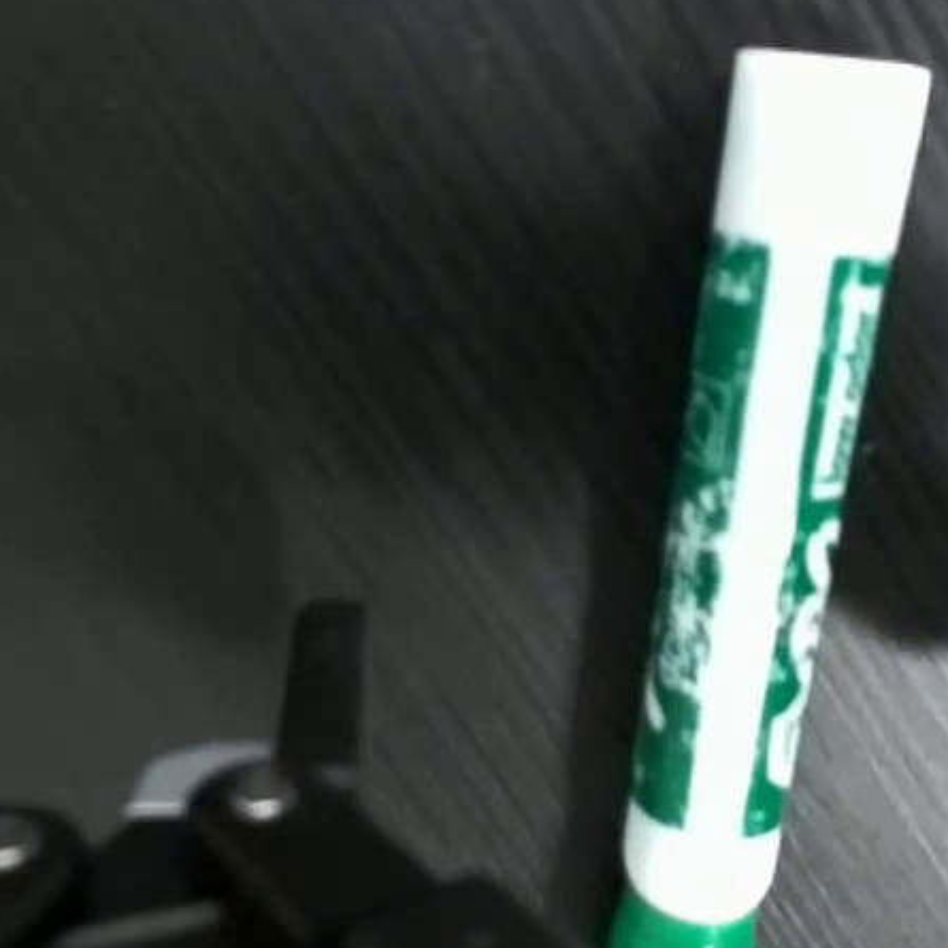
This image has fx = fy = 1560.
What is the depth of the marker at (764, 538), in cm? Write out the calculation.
Physical span ≈ 1.6 cm
Edge pixels: (672, 522), (831, 551)
Span in the image = sqrt((831 - 672)^2 + (551 - 522)^2) = 162 px
Depth = focal length * physical span / span in the image = 1560 * 1.6 / 162 = 15.4 cm
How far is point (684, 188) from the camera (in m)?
0.161
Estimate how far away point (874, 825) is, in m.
0.185
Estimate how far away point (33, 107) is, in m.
0.158
